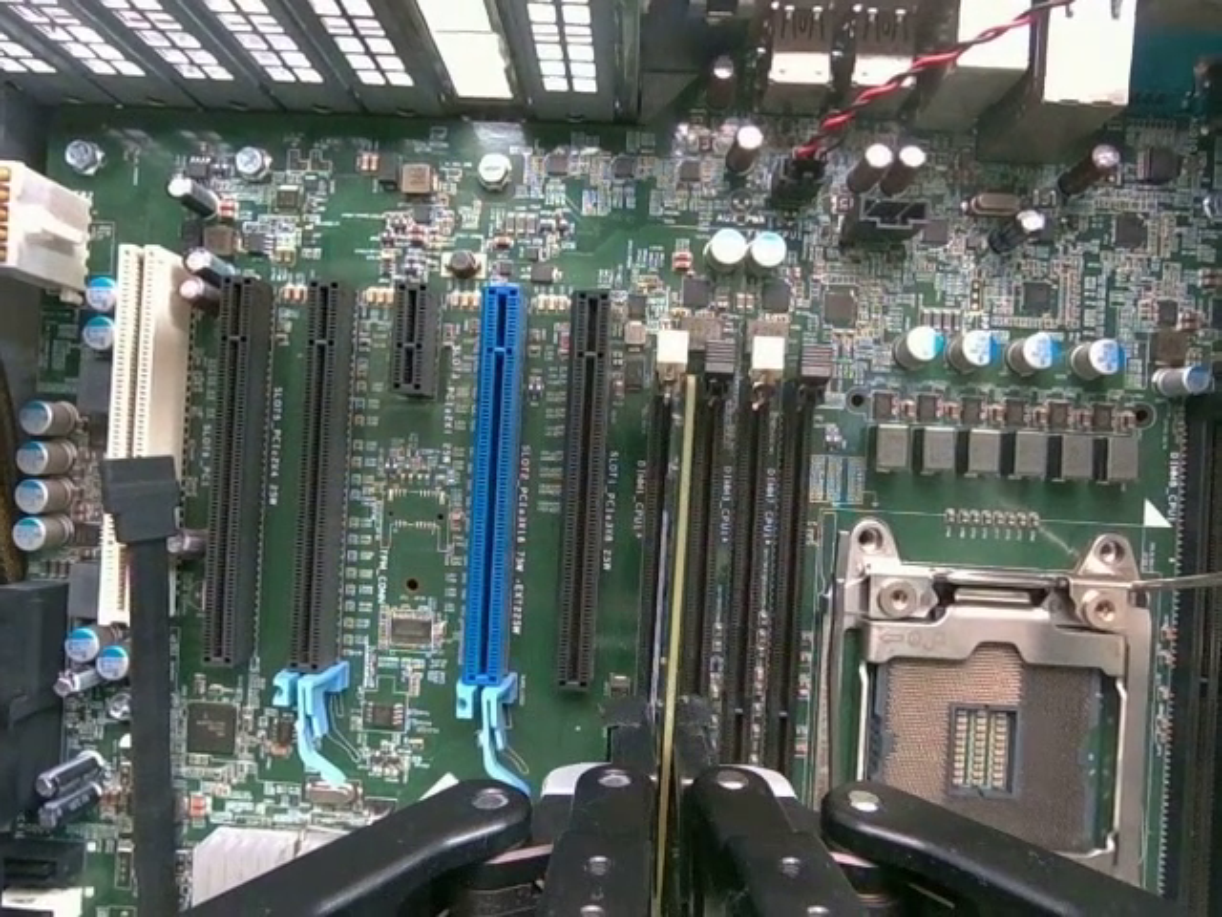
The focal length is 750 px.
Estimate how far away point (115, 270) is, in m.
0.181
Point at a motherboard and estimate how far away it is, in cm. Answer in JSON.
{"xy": [411, 554], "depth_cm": 17.9}
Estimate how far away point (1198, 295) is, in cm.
17.5
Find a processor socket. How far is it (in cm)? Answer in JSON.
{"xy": [984, 717], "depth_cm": 17.2}
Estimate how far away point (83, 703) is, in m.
0.181
